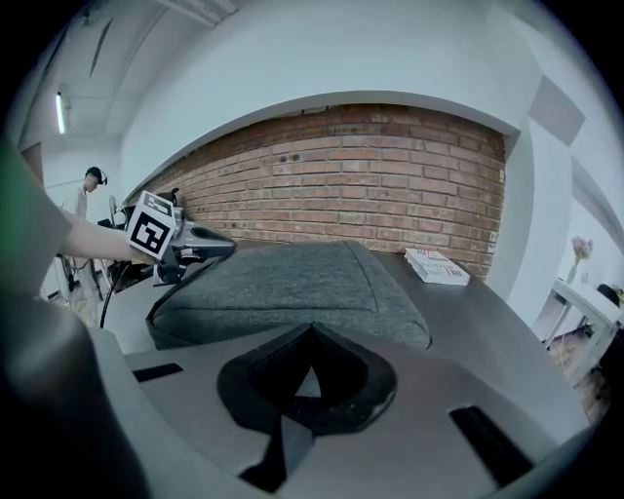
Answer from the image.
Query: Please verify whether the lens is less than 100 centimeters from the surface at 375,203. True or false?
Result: true
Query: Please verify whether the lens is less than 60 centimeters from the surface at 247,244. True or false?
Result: false
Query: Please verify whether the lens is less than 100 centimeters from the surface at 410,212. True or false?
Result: true
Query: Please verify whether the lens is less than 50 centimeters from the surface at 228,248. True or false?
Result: true
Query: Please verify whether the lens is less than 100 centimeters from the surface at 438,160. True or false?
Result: true
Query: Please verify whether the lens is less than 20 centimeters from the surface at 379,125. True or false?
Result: false
